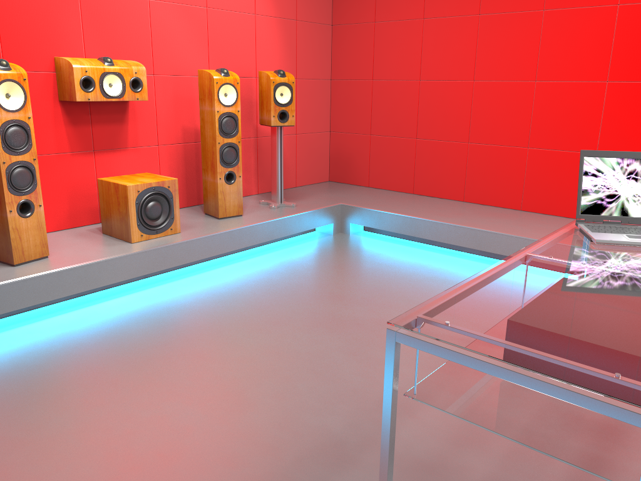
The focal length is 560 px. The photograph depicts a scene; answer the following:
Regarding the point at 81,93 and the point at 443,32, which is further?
the point at 443,32

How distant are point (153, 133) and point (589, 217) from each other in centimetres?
305

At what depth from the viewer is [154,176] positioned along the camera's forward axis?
142 inches

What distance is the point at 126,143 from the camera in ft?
12.8

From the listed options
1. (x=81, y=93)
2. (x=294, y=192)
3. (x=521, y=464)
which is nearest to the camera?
(x=521, y=464)

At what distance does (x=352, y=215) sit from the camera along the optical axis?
457 cm

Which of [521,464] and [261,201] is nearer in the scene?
[521,464]

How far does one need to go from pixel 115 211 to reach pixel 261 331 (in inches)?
52.4

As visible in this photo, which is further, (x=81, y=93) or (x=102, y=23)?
(x=102, y=23)

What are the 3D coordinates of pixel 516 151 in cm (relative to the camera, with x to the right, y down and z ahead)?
(155, -70, 439)

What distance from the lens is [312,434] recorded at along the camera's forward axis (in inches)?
77.7

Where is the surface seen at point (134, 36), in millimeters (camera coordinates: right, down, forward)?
(-1274, -1398, 3797)

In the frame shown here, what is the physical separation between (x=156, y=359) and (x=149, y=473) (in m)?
0.78

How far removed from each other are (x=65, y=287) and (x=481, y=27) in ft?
11.7

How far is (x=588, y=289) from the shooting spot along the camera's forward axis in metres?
1.46

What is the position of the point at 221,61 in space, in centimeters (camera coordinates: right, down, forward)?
(-79, -142, 440)

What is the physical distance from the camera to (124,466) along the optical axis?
5.90ft

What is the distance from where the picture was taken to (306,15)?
16.5ft

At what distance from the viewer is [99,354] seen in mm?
2536

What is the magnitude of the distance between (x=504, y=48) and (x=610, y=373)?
3801 mm

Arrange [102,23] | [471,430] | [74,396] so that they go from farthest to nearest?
[102,23]
[74,396]
[471,430]

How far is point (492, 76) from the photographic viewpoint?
14.4 feet

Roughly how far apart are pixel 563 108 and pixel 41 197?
356 cm
